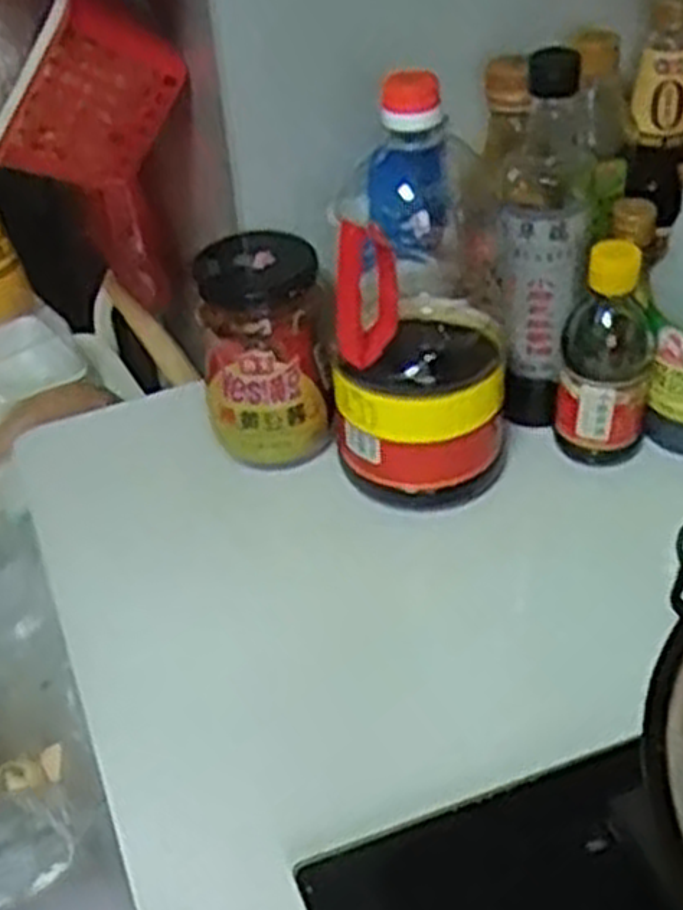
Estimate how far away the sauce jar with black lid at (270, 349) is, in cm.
80.8
